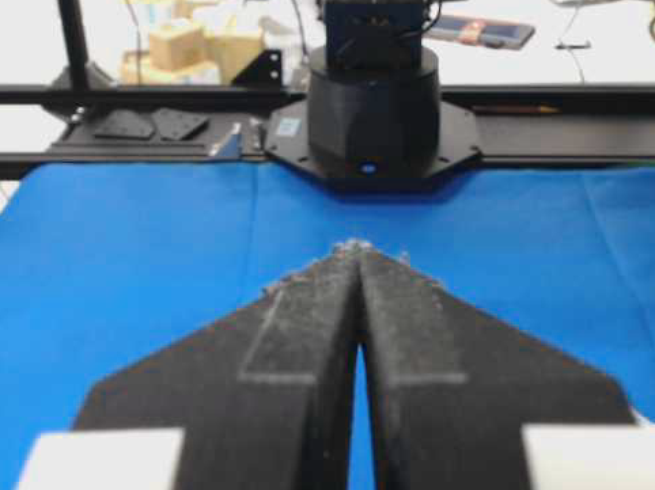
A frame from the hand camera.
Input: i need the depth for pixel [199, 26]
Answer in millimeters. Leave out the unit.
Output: 2634
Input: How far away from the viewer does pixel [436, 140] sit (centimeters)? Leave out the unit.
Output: 78.0
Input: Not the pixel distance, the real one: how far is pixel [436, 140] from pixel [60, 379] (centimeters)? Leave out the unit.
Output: 38.9
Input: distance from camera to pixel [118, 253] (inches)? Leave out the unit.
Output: 26.6
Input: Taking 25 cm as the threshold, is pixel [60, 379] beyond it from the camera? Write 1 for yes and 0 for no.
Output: 1
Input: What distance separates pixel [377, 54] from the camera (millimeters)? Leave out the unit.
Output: 735
